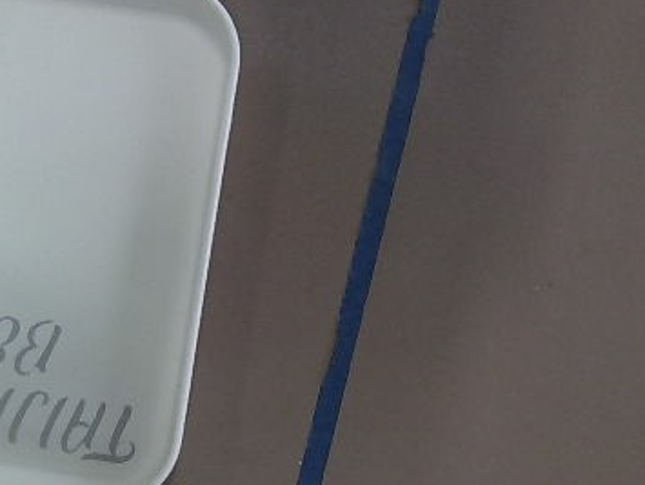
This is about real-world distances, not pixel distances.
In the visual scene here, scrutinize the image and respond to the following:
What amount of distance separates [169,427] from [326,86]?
16.1 cm

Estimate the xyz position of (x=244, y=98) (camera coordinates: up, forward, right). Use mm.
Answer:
(61, 364, -34)

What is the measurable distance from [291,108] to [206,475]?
6.35 inches

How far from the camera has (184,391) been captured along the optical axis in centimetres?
34.9

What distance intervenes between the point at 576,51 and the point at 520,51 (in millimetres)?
24

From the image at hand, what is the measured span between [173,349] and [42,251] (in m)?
0.070

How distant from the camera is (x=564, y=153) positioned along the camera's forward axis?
37.6 centimetres

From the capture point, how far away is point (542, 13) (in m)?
0.380

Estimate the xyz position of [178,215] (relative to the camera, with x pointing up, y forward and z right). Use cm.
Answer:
(1.2, 35.6, -6.1)

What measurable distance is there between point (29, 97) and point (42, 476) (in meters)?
0.162

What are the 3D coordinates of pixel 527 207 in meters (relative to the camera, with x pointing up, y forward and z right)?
(0.014, 0.373, 0.087)

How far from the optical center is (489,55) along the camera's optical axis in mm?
377

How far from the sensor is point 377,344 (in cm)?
36.1

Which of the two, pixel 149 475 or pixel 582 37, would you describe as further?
pixel 582 37

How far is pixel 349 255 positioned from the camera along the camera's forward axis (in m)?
0.363

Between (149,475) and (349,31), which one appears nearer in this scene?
(149,475)

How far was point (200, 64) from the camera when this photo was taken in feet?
1.188

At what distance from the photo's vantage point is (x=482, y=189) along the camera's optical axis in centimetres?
37.1

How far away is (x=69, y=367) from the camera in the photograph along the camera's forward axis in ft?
1.137

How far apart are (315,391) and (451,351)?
0.199 ft
